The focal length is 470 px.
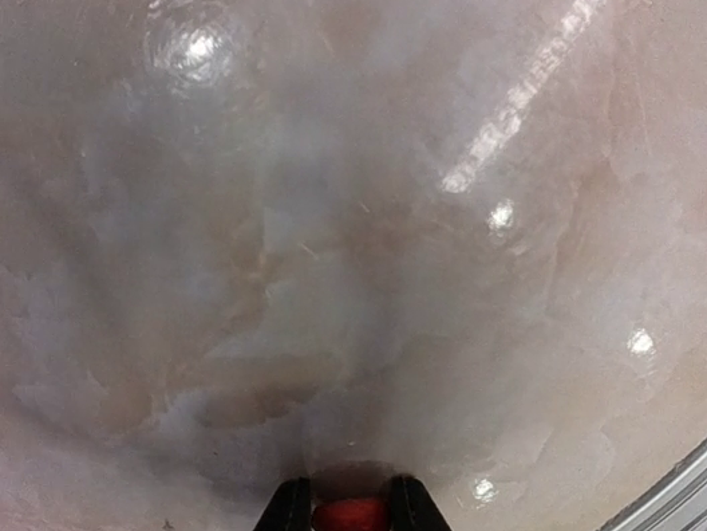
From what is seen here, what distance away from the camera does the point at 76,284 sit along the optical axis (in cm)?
6.9

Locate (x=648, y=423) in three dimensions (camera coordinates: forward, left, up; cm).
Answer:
(9.0, -6.8, -3.6)

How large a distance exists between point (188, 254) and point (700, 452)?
13.5 cm

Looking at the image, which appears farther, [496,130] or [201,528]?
[201,528]

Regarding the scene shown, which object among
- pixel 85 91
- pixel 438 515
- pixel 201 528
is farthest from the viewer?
pixel 201 528

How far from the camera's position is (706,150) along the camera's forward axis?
0.06 meters

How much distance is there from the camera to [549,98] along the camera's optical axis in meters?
0.06

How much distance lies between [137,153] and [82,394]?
5.1cm

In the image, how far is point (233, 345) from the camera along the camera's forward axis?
75 mm

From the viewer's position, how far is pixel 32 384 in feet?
0.26

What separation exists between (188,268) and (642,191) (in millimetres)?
72

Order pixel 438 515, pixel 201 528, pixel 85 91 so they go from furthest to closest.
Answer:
pixel 201 528
pixel 438 515
pixel 85 91

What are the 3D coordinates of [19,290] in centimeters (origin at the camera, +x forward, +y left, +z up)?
(6.9, 5.8, -0.4)

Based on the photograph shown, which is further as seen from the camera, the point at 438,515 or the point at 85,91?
the point at 438,515

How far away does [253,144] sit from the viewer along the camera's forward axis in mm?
60

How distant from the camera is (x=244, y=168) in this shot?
2.43 inches

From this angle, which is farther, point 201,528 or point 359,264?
point 201,528

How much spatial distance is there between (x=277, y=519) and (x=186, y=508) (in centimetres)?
3.5

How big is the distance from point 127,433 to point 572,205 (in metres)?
0.09

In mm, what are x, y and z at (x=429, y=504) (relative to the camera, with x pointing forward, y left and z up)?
(80, -14, -45)

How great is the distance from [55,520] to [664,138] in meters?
0.17

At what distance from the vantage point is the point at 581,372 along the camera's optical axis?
0.08m

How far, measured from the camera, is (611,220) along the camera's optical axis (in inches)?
2.65
